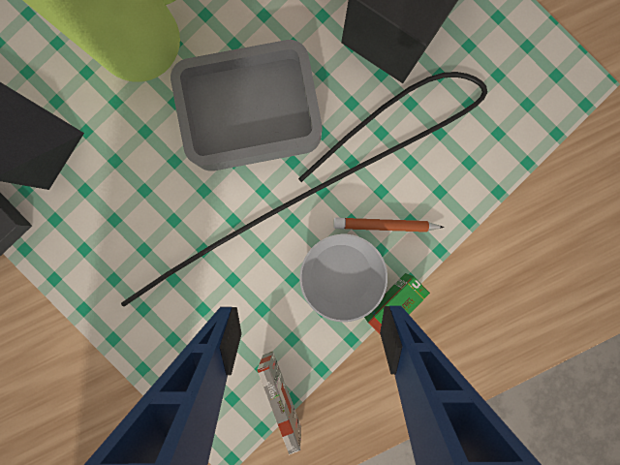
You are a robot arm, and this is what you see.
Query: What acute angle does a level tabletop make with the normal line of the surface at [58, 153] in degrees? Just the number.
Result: 0
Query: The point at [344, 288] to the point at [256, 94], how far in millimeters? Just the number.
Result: 176
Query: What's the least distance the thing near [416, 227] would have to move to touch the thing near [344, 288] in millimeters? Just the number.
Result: 8
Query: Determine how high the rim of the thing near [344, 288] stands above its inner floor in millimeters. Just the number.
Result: 18
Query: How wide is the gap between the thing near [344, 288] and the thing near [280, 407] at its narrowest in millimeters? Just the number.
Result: 52
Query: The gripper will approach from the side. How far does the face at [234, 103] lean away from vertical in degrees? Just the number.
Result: 90
